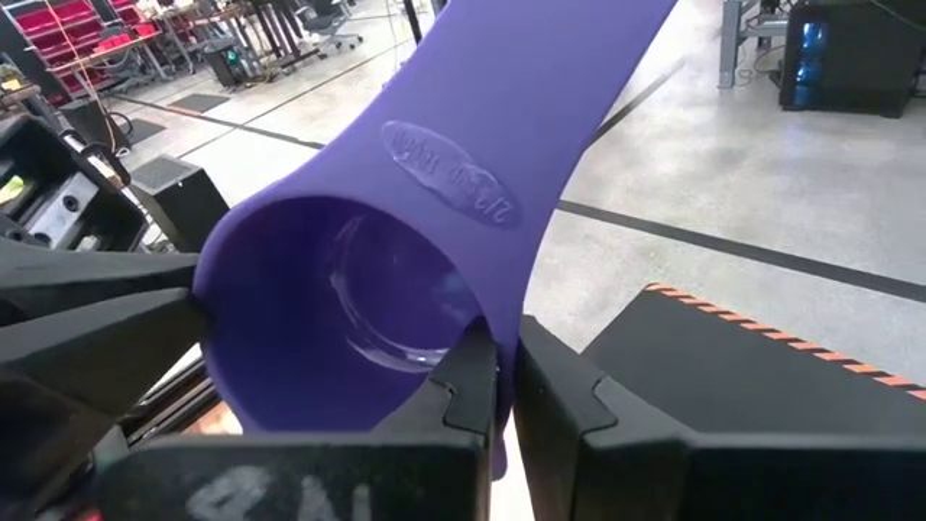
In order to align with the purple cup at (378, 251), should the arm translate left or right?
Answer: Left
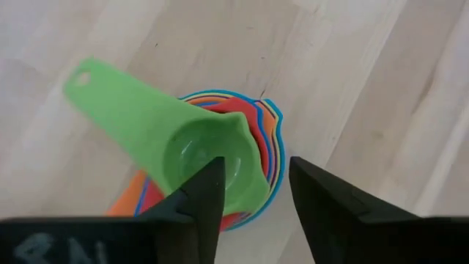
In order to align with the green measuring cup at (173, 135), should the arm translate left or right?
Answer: Left
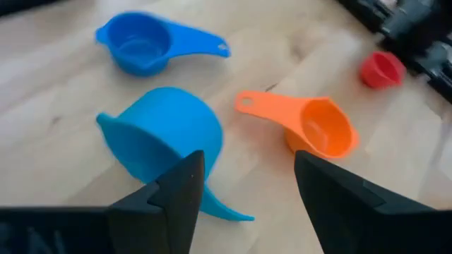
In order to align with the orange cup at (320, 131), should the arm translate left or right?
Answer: Right
